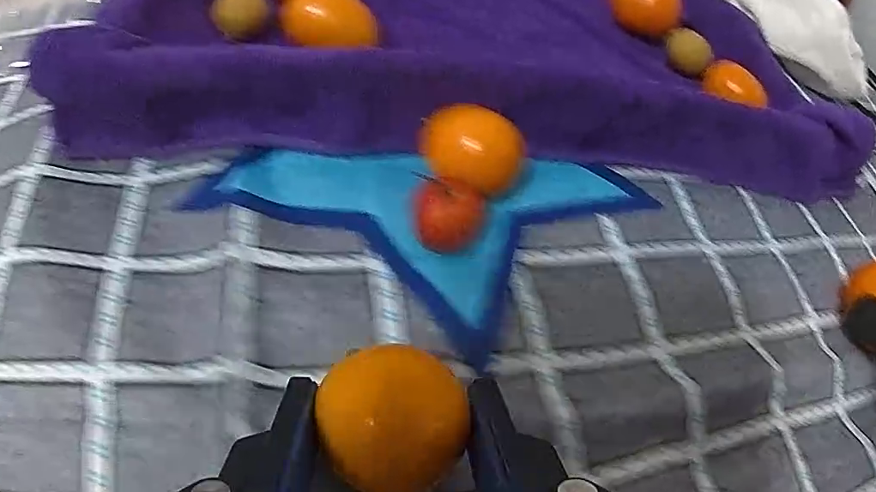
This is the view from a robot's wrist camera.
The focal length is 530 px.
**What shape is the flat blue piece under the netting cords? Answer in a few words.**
A pointed star shape, partly covered.

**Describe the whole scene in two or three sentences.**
A dark gripper holds a round orange fruit above a grey surface crossed by white rope netting. Behind it are a blue pointed shape with a darker blue border and a purple cloth, with orange, red and brownish round items scattered around. Part of something white shows in the top right corner.

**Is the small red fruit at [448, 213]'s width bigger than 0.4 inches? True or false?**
True

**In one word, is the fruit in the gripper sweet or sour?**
Unknown

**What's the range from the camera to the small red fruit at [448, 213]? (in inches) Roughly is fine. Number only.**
6

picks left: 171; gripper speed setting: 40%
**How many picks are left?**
There are 171 picks left.

